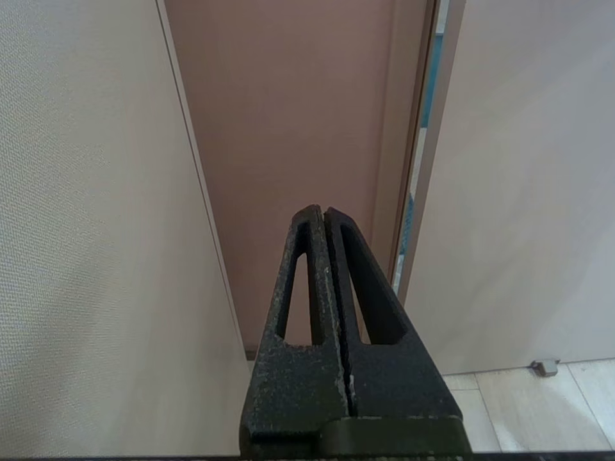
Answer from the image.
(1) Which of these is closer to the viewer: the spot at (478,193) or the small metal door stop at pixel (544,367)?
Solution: The spot at (478,193).
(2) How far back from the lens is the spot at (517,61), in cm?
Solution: 44.8 cm.
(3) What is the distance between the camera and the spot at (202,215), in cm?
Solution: 49.9 cm.
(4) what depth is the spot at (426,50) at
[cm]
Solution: 47.9 cm.
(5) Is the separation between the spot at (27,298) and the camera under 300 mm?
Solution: Yes.
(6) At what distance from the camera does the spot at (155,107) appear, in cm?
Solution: 35.5 cm.
